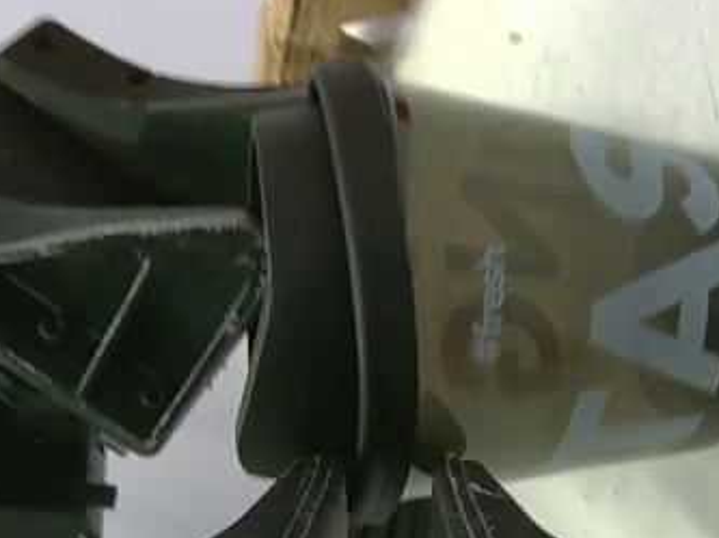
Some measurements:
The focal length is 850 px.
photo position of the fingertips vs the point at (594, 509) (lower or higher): Higher.
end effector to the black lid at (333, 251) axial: 1.7 centimetres.
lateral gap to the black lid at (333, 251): 0.7 centimetres left.
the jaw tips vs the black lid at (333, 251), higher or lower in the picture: Lower.
